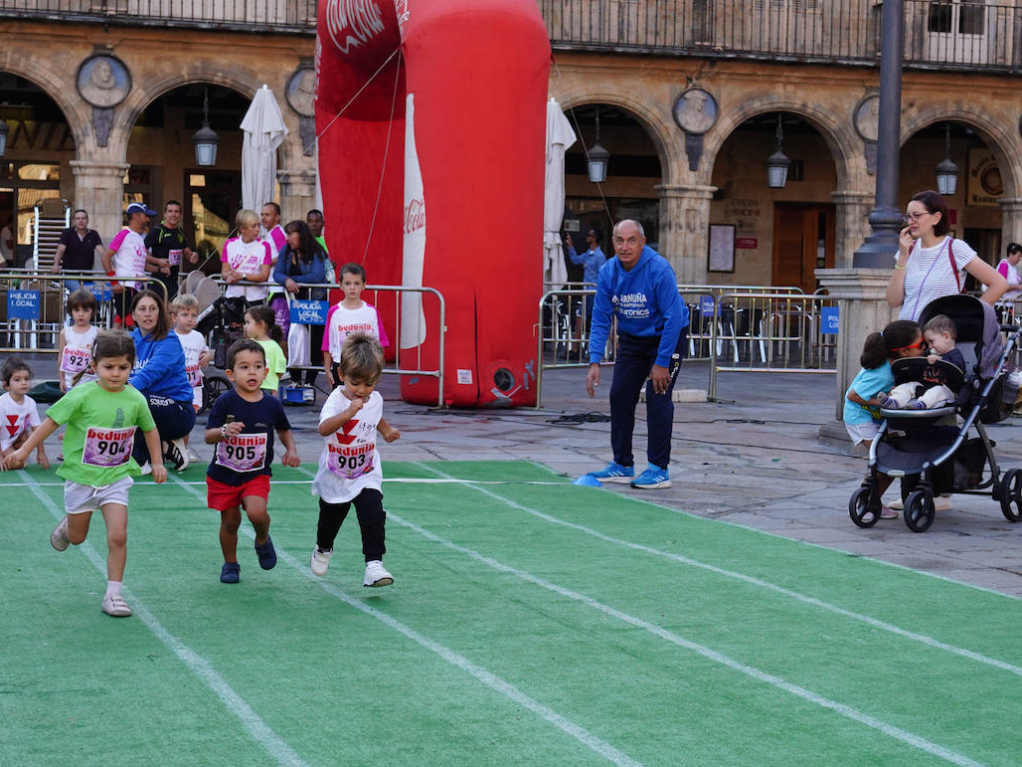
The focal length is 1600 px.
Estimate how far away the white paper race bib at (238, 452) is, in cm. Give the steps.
Edges: (215, 452), (266, 452)
Actual size ≈ 19.8 cm
Size in pixels = 266 − 215 = 51 px
Depth = focal length × actual size ÷ size in pixels = 1600 × 19.8 ÷ 51 = 621.2 cm
